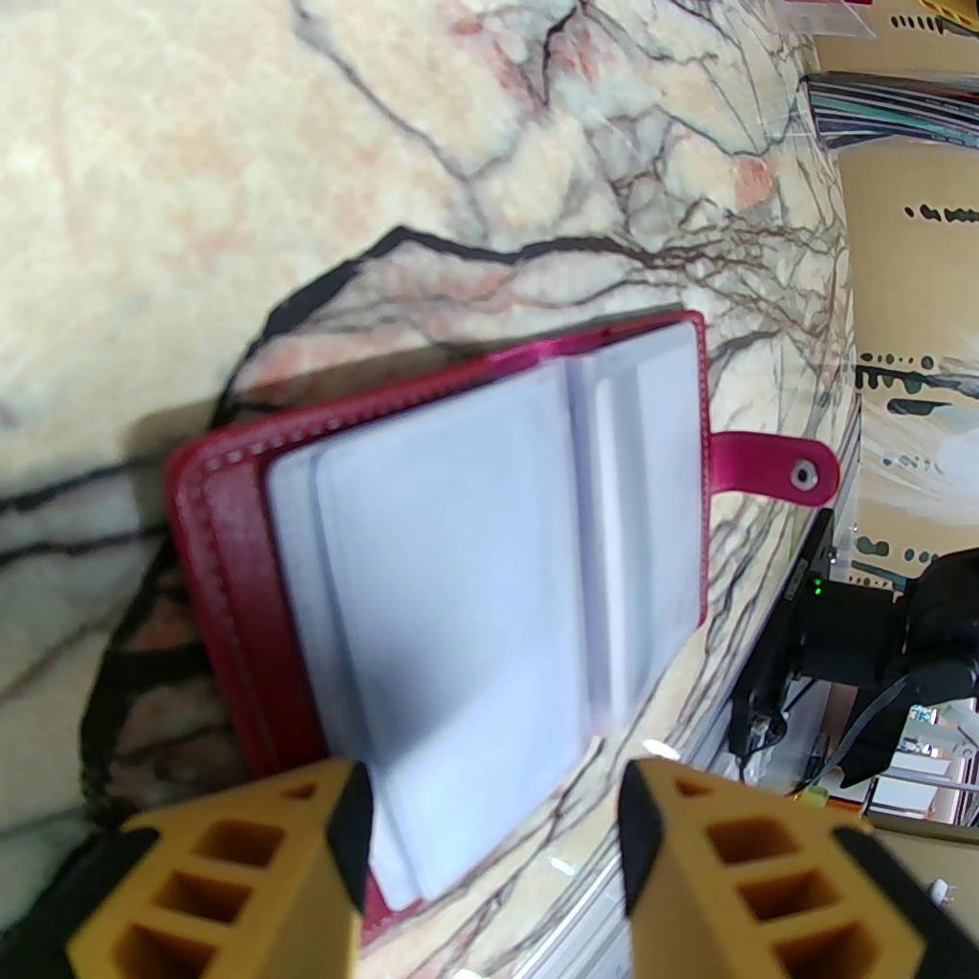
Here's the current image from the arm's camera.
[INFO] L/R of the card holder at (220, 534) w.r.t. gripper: Left.
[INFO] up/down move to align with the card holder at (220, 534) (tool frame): 0.043 m up.
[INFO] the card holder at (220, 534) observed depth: 0.072 m.
